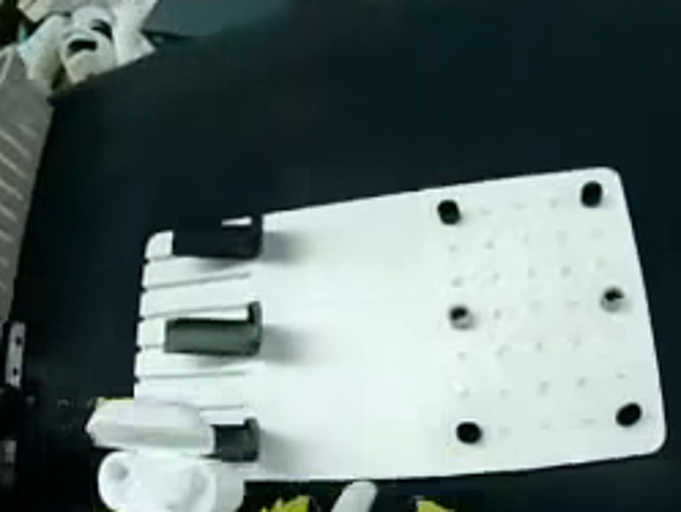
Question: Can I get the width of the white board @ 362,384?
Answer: 15.6 cm

